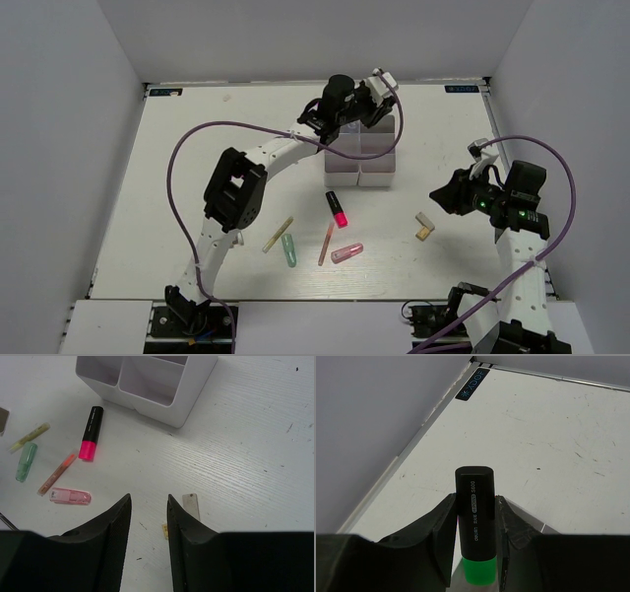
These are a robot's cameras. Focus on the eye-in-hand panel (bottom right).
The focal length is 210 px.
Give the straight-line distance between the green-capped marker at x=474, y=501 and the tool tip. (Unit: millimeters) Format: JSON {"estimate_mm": 16}
